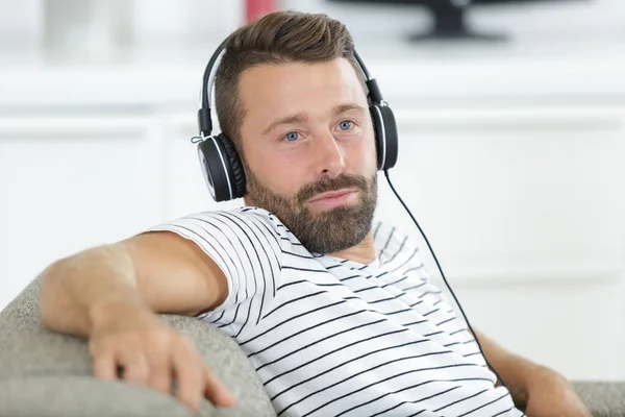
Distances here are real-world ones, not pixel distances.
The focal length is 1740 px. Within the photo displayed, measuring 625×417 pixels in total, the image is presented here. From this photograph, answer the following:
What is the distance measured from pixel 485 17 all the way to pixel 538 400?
2511 mm

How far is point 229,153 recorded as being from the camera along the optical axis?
2390 millimetres

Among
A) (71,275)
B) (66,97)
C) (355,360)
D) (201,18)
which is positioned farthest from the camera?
(201,18)

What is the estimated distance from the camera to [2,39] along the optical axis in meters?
4.85

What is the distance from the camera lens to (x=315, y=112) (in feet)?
7.70

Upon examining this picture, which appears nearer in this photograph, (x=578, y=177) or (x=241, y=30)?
(x=241, y=30)

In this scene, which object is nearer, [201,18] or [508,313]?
[508,313]

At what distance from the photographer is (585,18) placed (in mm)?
5072

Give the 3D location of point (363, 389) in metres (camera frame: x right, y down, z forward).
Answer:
(0.06, 0.22, 2.08)

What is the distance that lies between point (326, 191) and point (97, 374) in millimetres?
975

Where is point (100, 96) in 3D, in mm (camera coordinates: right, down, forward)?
(-457, -242, 3750)

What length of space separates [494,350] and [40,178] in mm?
1364

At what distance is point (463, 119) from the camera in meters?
3.87

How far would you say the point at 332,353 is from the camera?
2081mm

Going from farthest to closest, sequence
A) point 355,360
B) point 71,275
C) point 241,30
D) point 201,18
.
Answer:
point 201,18
point 241,30
point 355,360
point 71,275

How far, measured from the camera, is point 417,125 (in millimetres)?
3881

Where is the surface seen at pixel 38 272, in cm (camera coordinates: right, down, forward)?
(-61, 14, 385)

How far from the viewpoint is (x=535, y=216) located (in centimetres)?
399

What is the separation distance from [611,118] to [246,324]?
2.06 m

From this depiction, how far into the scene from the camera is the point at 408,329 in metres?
2.21

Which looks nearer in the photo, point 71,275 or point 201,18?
point 71,275

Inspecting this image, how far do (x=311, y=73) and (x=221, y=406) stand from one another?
3.36 ft

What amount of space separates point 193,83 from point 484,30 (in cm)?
130
